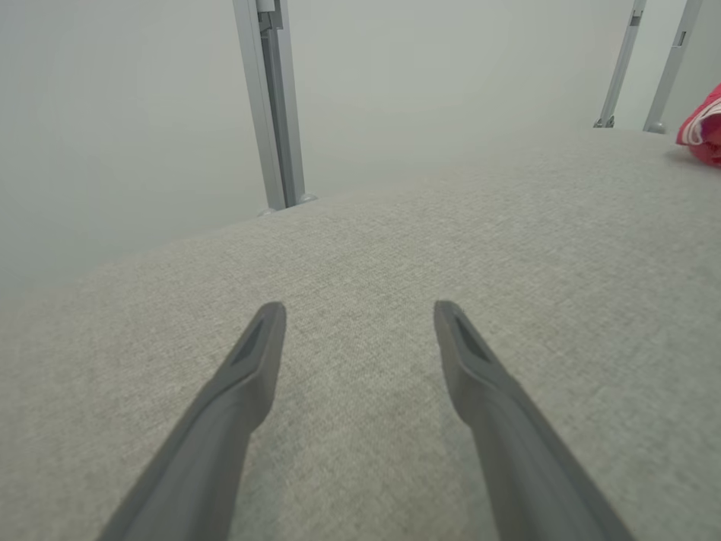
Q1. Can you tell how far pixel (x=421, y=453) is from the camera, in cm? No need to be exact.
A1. Roughly 10 cm.

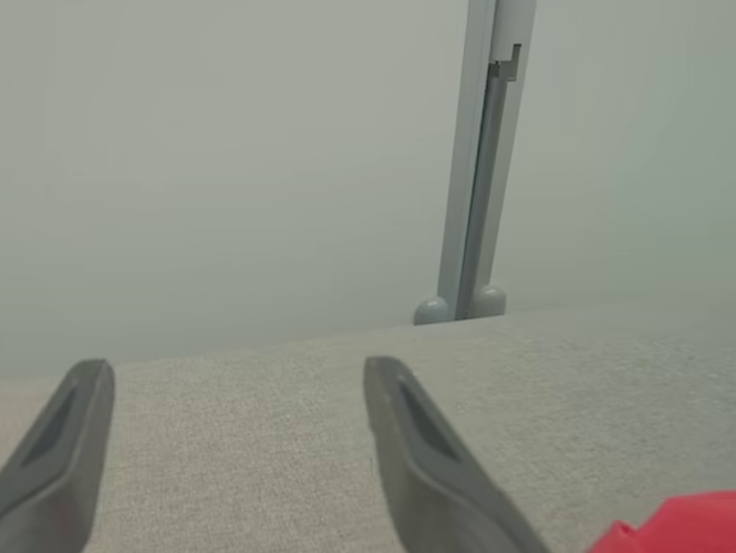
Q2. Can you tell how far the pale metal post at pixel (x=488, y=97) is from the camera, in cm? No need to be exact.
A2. Roughly 69 cm.

